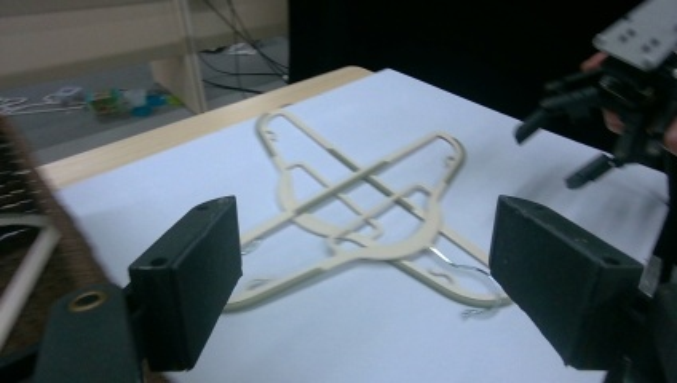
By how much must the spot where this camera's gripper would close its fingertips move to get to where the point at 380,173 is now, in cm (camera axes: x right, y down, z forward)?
(4.4, -3.1, 33.3)

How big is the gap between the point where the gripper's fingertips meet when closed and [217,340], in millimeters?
212

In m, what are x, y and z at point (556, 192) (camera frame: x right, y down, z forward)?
(0.279, 0.001, 0.442)

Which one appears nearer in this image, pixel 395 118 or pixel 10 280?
pixel 10 280

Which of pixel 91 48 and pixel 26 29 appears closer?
pixel 26 29

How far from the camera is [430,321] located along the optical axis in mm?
291

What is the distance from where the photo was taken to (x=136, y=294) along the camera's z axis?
66mm

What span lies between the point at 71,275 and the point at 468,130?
532 millimetres

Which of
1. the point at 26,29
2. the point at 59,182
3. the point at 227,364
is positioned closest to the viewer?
the point at 227,364

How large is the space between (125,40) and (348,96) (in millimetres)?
1268

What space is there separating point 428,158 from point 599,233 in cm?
21.5

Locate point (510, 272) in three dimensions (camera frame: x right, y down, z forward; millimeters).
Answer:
(46, 22, 93)

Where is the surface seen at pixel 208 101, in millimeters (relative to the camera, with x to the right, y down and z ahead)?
(-710, -492, 1879)

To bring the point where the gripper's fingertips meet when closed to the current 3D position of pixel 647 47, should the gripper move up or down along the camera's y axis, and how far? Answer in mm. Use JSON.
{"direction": "up", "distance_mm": 128}

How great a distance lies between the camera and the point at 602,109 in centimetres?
34.6

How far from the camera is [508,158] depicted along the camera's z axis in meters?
0.49

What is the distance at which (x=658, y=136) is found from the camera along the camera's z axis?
0.999 feet

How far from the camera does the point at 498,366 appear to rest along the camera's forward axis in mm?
267

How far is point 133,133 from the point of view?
5.331 ft

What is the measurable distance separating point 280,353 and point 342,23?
1.37m

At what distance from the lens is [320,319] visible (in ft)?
0.94

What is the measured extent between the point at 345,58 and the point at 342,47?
1.91 inches

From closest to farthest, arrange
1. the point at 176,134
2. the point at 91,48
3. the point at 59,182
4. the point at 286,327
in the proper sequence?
the point at 286,327 < the point at 59,182 < the point at 176,134 < the point at 91,48

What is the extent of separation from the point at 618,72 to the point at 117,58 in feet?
5.46

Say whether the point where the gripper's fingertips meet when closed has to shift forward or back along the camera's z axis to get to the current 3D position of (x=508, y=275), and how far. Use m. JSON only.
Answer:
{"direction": "back", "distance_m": 0.020}

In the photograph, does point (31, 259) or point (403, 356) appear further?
point (31, 259)

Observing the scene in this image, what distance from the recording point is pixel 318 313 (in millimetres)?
289
